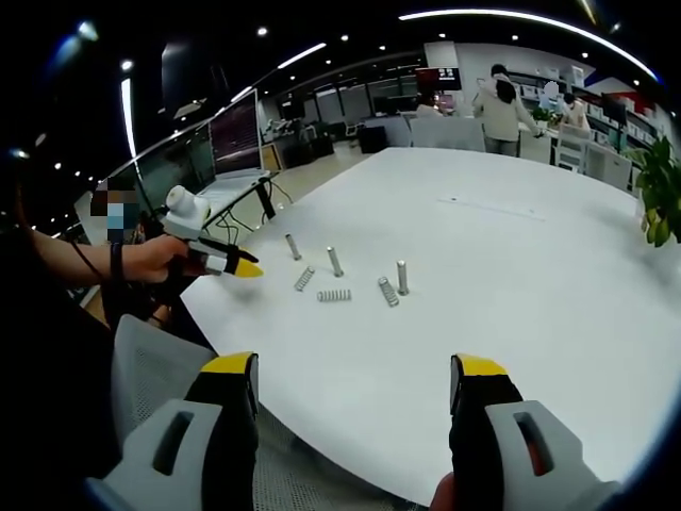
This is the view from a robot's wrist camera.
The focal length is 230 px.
Q: I'm wondering how far the surface at column 302, row 184 is from the surface at column 205, row 241.
(A) 1534.0cm (B) 337.8cm (C) 158.5cm (D) 719.8cm
A: (B)
Q: I'm wondering how far the surface at column 530, row 236 is from the surface at column 438, row 389.
(A) 36.4cm (B) 56.1cm (C) 23.6cm
A: (A)
Q: I'm wondering how far the surface at column 508, row 176 is from the surface at column 313, row 163.
(A) 766.2cm (B) 460.9cm (C) 277.2cm
A: (B)
Q: the camera and the surface at column 530, row 236 more than 20cm apart?
(A) No (B) Yes
A: (B)
Q: Is it the case that the surface at column 302, row 184 lies farther from the camera than the surface at column 205, row 241?
(A) No (B) Yes
A: (B)
